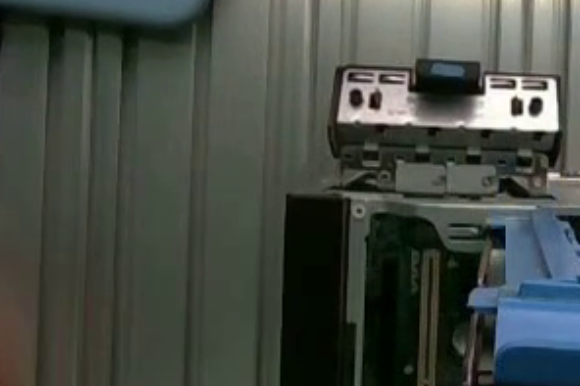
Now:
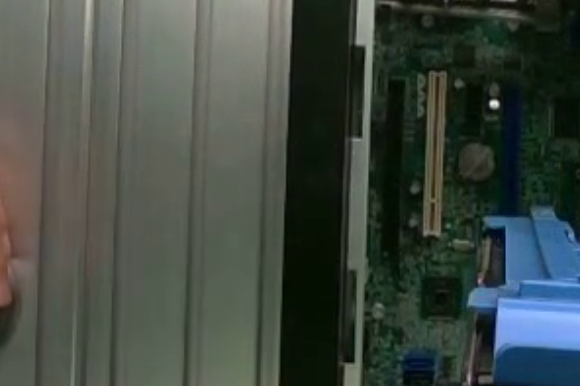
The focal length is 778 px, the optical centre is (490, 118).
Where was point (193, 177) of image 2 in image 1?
[188, 347]
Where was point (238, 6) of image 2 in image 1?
[232, 177]
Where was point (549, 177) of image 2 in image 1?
hidden
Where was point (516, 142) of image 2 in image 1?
hidden
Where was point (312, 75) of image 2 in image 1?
[303, 354]
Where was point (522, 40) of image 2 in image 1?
hidden
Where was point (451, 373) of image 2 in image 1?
out of view
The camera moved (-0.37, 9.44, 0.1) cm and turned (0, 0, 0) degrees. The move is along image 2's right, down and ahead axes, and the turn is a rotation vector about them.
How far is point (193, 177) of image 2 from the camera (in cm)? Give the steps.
Match in image 1: (188, 347)
Lens distortion: small
With the camera's turn undone = (188, 347) rotated by (0, 0, 0) degrees = (188, 347)
Parallax in y = 347 − 177 = 170 px
Pixels from centre = 347 − 118 = 229 px
Depth = (focal length × move down − pixels from centre × move ahead) / parallax = (778 × 9.44 − 229 × 0.1) / 170 = (7344.32 − 22.9) / 170 = 7321.42 / 170 = 43.1 cm
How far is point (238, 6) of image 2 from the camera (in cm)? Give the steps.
Match in image 1: (232, 177)
Lens distortion: small
With the camera's turn undone = (232, 177) rotated by (0, 0, 0) degrees = (232, 177)
Parallax in y = 177 − 6 = 171 px
Pixels from centre = 177 − 118 = 59 px
Depth = (focal length × move down − pixels from centre × move ahead) / parallax = (778 × 9.44 − 59 × 0.1) / 171 = (7344.32 − 5.9) / 171 = 7338.42 / 171 = 42.9 cm
